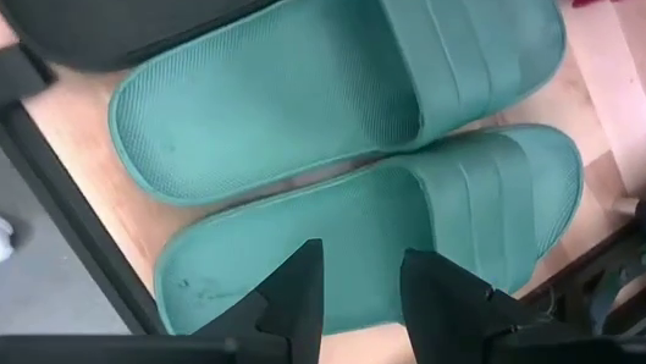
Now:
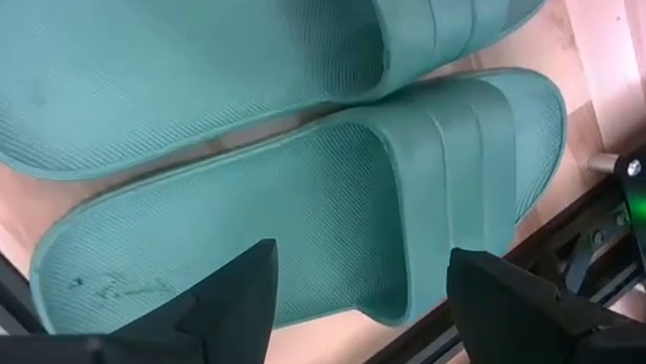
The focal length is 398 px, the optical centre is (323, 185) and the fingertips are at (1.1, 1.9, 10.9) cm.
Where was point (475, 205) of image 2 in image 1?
[497, 236]
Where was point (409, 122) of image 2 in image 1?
[440, 167]
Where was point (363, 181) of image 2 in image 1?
[405, 213]
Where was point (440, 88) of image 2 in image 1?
[466, 141]
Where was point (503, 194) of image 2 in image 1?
[522, 230]
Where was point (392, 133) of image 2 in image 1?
[426, 175]
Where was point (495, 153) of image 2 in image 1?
[512, 194]
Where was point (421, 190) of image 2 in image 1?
[449, 221]
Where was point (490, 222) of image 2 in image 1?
[512, 254]
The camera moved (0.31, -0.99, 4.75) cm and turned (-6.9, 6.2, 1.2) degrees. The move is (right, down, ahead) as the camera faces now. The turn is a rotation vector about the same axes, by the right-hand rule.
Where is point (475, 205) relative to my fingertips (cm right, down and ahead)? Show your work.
In image 1: (497, 236)
Lens distortion: small
Without the rotation = (497, 236) rotated by (6.9, -6.2, -1.2) degrees = (447, 184)
Parallax in x = 447 - 475 = -28 px
Pixels from centre = 447 - 323 = 124 px
Depth = (focal length × move right - pixels from centre × move ahead) / parallax = (398 × 0.31 - 124 × 4.75) / (-28) = (123.38 - 589) / (-28) = -465.62 / (-28) = 16.6 cm
Right of the camera = (x - centre x) × depth / focal length = (475 - 323) × 16.6 / 398 = 6.3 cm
Down from the camera = (y - centre y) × depth / focal length = (205 - 185) × 16.6 / 398 = 0.8 cm
Offset = (right, down, depth) - fingertips = (6.3, 0.8, 16.6) - (1.1, 1.9, 10.9) = (5.2, -1.1, 5.7) cm
Between the fingers? no
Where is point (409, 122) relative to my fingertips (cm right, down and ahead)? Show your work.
In image 1: (440, 167)
Lens distortion: small
Without the rotation = (440, 167) rotated by (6.9, -6.2, -1.2) degrees = (395, 118)
Parallax in x = 395 - 409 = -14 px
Pixels from centre = 395 - 323 = 72 px
Depth = (focal length × move right - pixels from centre × move ahead) / parallax = (398 × 0.31 - 72 × 4.75) / (-14) = (123.38 - 342) / (-14) = -218.62 / (-14) = 15.6 cm
Right of the camera = (x - centre x) × depth / focal length = (409 - 323) × 15.6 / 398 = 3.4 cm
Down from the camera = (y - centre y) × depth / focal length = (122 - 185) × 15.6 / 398 = -2.5 cm
Offset = (right, down, depth) - fingertips = (3.4, -2.5, 15.6) - (1.1, 1.9, 10.9) = (2.3, -4.4, 4.7) cm
Between the fingers? no
